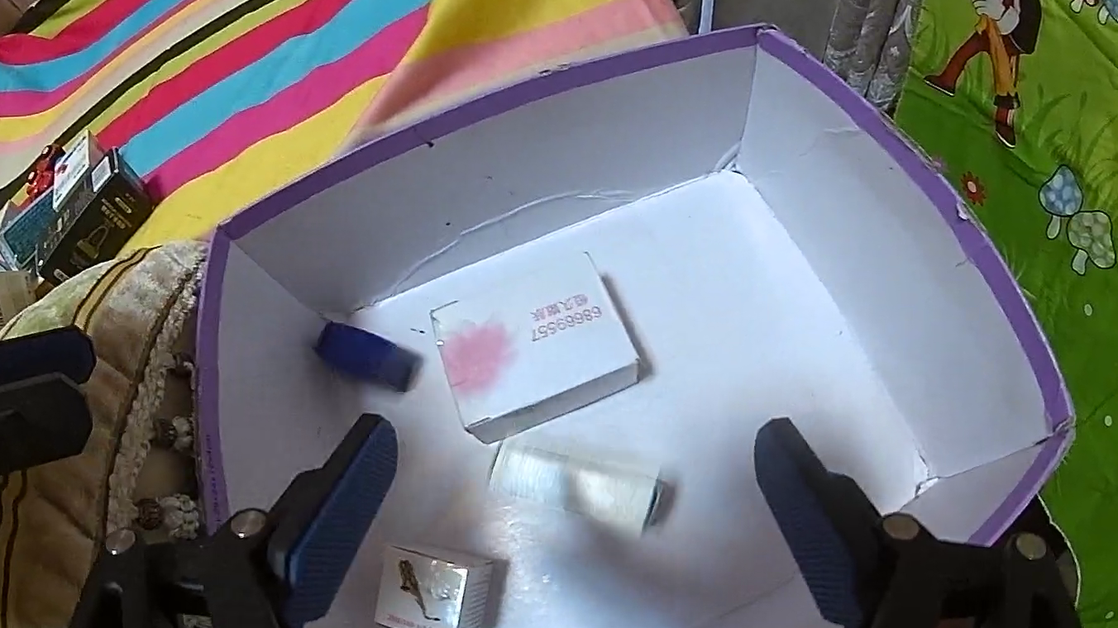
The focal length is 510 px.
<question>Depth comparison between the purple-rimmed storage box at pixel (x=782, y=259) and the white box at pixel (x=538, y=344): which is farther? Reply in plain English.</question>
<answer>Out of the purple-rimmed storage box at pixel (x=782, y=259) and the white box at pixel (x=538, y=344), the one further from the camera is the purple-rimmed storage box.</answer>
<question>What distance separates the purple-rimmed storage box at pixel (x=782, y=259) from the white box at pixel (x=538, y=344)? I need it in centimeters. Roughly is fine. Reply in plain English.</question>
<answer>The straight-line distance between the purple-rimmed storage box at pixel (x=782, y=259) and the white box at pixel (x=538, y=344) is 15 centimeters.</answer>
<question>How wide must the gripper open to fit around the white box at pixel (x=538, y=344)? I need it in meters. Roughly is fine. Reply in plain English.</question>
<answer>Side to side, the width of the white box at pixel (x=538, y=344) is about 0.09 meters.</answer>
